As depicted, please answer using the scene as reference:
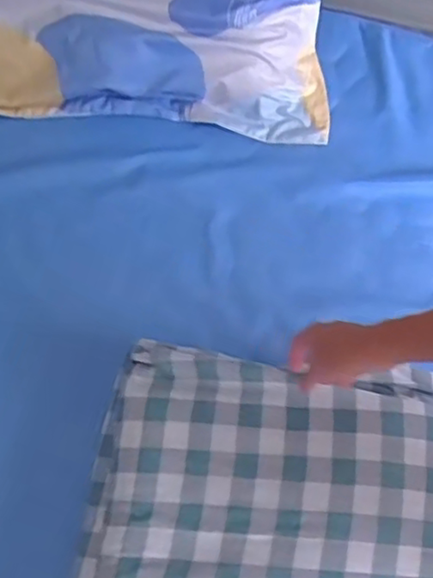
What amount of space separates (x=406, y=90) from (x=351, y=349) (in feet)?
2.062

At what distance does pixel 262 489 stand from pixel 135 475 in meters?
0.149

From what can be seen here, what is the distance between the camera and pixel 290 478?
69.5 centimetres

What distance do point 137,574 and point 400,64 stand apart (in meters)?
0.867

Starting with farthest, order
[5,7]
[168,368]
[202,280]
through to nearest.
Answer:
1. [5,7]
2. [202,280]
3. [168,368]

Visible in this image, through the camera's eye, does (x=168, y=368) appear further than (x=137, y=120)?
No

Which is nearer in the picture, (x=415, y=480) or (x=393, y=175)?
(x=415, y=480)

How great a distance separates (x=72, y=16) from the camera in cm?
104.0

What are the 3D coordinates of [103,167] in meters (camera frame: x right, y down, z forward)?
(-0.171, -0.187, 1.065)

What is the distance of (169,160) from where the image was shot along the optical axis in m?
1.048

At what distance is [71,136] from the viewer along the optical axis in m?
1.098

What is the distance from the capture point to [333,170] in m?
0.985

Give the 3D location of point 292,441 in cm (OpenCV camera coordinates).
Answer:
(8.9, 17.7, 71.9)

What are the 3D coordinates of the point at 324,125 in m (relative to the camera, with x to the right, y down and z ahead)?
(0.177, -0.259, 1.027)

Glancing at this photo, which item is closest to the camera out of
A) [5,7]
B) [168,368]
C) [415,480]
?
[415,480]

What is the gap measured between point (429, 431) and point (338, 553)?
0.178 metres

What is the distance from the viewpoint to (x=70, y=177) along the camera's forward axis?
107.1 centimetres

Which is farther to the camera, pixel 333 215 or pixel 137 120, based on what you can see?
pixel 137 120

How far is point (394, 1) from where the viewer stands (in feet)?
3.518

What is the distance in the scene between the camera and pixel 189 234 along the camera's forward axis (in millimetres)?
984

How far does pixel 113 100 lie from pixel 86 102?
0.150ft

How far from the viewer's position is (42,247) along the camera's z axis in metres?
1.034

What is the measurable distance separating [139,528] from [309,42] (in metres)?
0.764
